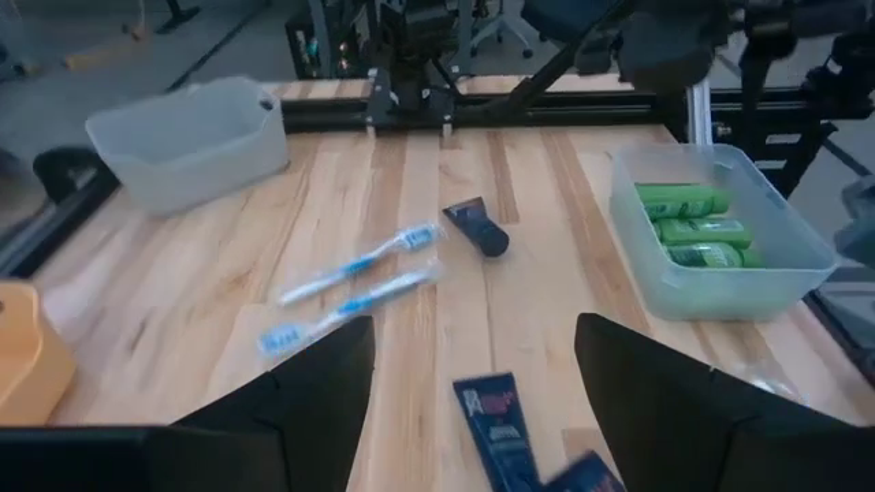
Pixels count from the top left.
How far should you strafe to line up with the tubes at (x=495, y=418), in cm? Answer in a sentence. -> The TCP must translate sideways to align with the tubes at (x=495, y=418), by 2.7 centimeters to the right.
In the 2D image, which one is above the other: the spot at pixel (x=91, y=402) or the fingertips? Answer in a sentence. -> In the 2D image, the fingertips are above the spot at pixel (x=91, y=402).
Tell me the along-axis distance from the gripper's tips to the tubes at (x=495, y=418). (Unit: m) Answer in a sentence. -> The forward offset of the tubes at (x=495, y=418) from the gripper's fingertips along the approach axis is 0.146 meters.
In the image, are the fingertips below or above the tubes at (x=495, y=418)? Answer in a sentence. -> In the image, the fingertips are above the tubes at (x=495, y=418).
